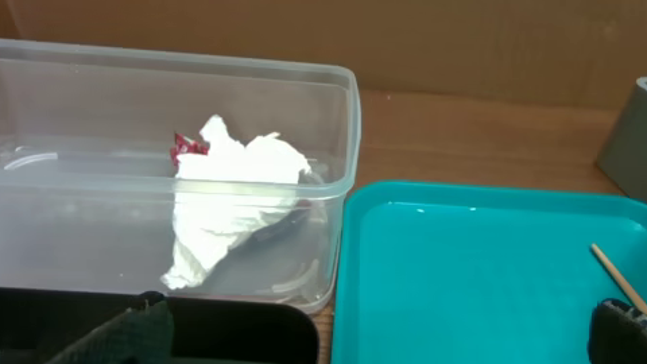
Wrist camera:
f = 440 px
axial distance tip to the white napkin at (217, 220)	17.4cm
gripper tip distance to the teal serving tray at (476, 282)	24.7cm
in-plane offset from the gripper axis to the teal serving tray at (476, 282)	right by 7.0cm / down by 15.1cm
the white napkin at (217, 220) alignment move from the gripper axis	left by 11.0cm / down by 9.2cm
